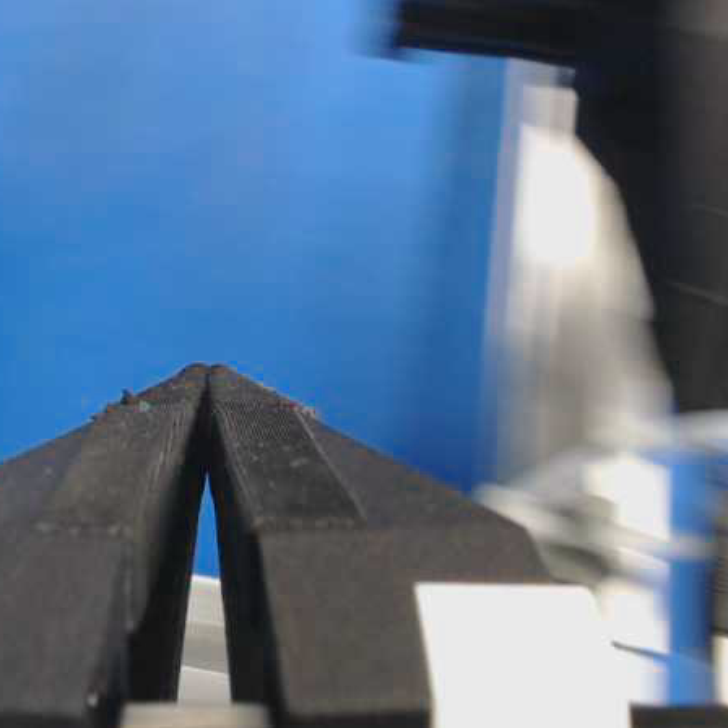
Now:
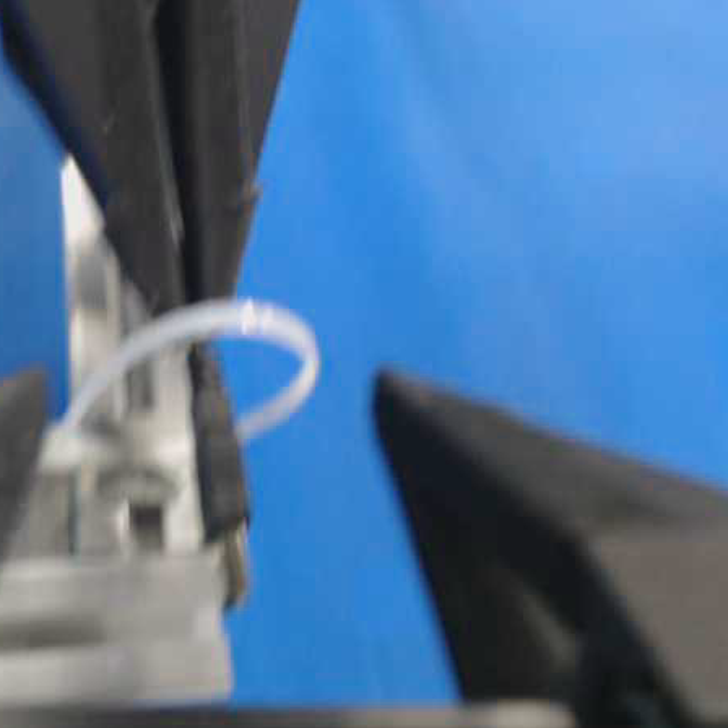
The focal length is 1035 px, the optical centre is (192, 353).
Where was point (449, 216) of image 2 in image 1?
out of view
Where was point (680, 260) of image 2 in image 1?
out of view
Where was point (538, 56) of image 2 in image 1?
out of view
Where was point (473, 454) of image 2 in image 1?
on the gripper
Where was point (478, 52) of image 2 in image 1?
out of view
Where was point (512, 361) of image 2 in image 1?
out of view
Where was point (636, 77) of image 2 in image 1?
out of view
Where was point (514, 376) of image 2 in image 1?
out of view
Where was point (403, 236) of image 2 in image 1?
out of view
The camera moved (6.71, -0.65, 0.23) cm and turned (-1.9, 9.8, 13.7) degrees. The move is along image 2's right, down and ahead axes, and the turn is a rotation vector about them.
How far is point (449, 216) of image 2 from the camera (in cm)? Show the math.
Same point in image 1: out of view, so can't triangulate
Depth by eye ≈ 29.9 cm
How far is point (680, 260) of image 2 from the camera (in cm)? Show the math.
Same point in image 1: out of view, so can't triangulate
Depth by eye ≈ 29.5 cm
